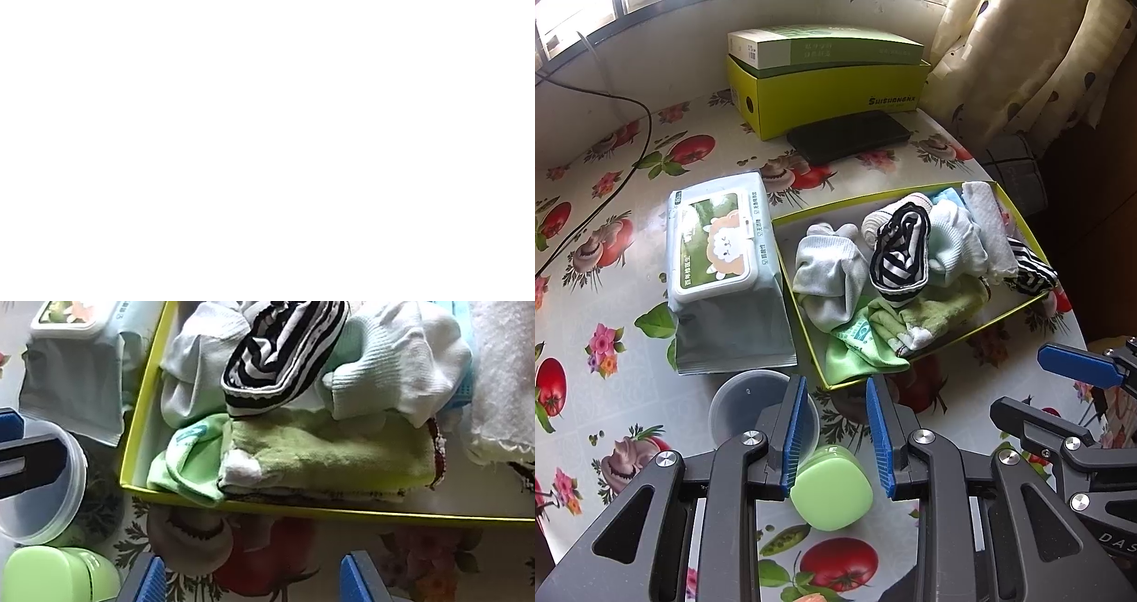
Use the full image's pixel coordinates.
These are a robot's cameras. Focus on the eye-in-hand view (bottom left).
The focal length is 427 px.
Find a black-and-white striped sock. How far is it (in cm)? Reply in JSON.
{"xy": [286, 348], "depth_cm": 19.5}
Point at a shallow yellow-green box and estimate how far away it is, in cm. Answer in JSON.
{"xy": [355, 513], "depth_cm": 19.9}
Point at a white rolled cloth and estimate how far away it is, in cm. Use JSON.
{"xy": [501, 369], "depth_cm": 18.8}
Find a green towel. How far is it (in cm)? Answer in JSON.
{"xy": [321, 452], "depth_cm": 19.5}
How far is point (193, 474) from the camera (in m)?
0.215
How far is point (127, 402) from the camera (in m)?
0.248
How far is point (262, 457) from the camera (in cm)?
19.7
